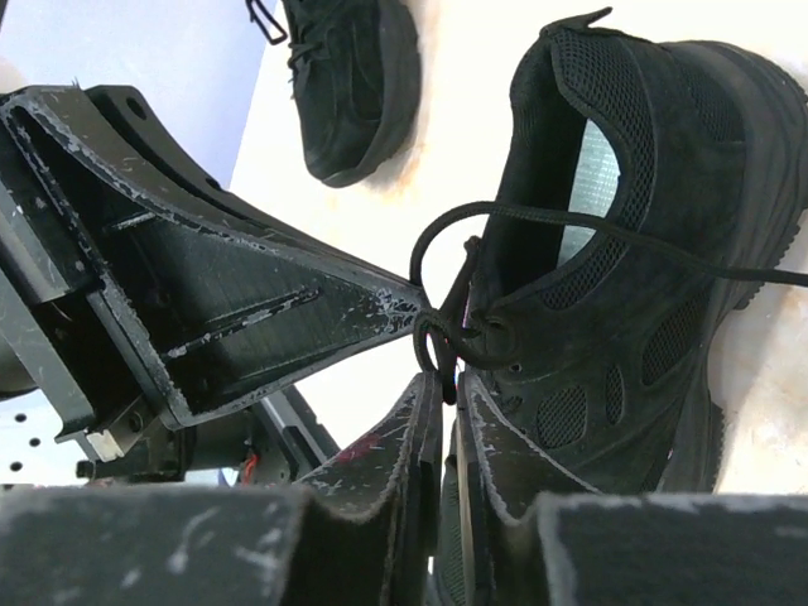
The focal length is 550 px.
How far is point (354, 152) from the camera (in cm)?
39.0
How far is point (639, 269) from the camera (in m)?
0.18
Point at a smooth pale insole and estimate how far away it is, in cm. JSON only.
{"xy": [596, 164], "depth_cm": 20.3}
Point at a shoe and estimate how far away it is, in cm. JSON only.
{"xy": [355, 59], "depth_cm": 38.2}
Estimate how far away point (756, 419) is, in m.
0.22
